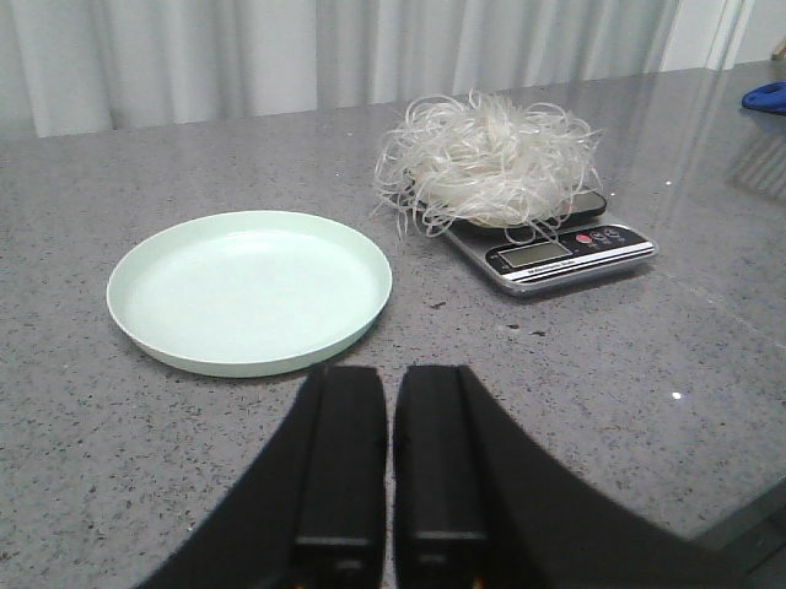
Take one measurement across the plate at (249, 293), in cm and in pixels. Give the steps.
Actual size ≈ 17.7 cm
Edge pixels: (107, 293), (388, 293)
Size in pixels = 388 − 107 = 281 px
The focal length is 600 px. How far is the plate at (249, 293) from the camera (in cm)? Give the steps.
Distance from the camera = focal length × actual size ÷ size in pixels = 600 × 17.7 ÷ 281 = 37.8 cm
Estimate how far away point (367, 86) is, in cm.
82.1
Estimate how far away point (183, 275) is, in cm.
42.9
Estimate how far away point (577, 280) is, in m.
0.436
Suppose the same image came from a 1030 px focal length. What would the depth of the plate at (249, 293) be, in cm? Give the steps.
Distance from the camera = focal length × actual size ÷ size in pixels = 1030 × 17.7 ÷ 281 = 64.9 cm
